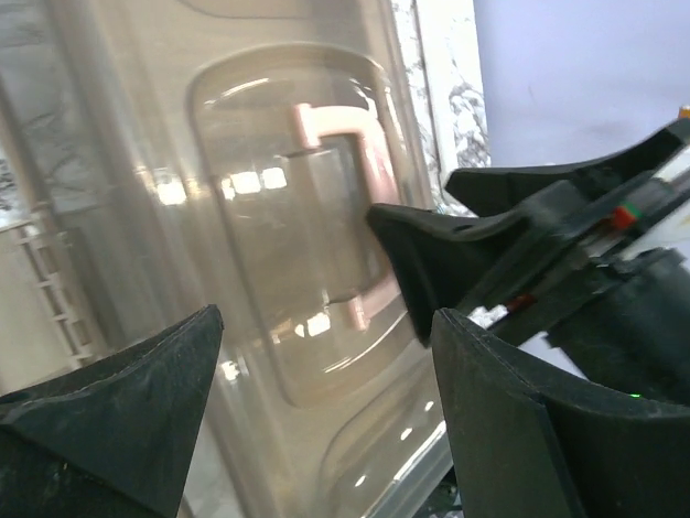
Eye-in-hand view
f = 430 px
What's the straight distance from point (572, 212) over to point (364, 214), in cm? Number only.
12

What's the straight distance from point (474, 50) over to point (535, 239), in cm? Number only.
72

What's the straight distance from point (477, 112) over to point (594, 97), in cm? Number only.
18

